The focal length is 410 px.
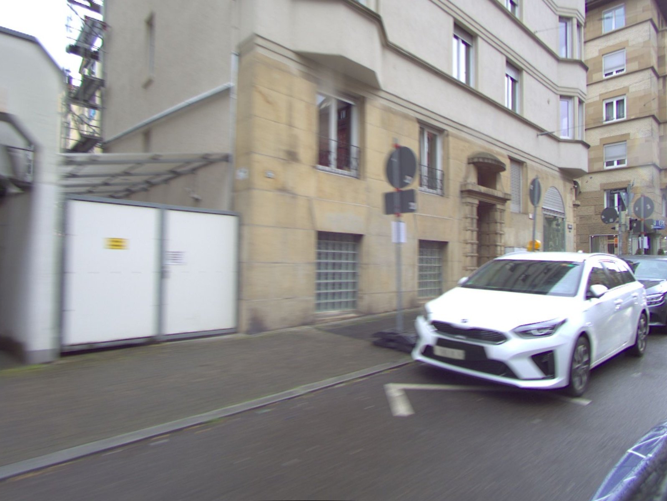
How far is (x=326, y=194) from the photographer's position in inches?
323

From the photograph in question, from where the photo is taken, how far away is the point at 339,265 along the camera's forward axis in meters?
8.78

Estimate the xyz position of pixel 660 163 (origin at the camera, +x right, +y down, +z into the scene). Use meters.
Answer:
(22.60, -5.78, 30.02)

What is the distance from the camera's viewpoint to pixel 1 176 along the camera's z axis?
4.54 m

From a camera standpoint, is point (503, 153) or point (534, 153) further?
point (534, 153)

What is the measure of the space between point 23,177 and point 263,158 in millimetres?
3515

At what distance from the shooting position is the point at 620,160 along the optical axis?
30954 mm

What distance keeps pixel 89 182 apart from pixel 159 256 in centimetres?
431

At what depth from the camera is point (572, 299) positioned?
15.5 ft

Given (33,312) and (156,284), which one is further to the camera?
(156,284)

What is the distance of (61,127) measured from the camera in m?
5.11

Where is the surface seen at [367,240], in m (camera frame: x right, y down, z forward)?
(0.72, -0.21, 8.99)

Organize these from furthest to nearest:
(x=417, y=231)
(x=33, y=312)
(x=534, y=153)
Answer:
1. (x=534, y=153)
2. (x=417, y=231)
3. (x=33, y=312)

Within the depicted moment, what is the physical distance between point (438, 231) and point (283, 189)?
197 inches

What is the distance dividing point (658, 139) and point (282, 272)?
108 ft

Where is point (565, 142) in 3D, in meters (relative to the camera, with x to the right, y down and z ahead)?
(9.22, -4.16, 17.05)

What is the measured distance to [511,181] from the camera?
13795 mm

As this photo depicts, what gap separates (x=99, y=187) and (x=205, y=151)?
475cm

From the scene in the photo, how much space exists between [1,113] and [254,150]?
11.5ft

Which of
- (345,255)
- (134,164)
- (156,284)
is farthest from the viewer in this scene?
(345,255)

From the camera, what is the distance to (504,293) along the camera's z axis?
16.5ft

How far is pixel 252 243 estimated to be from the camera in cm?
698

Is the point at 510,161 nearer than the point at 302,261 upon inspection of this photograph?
No
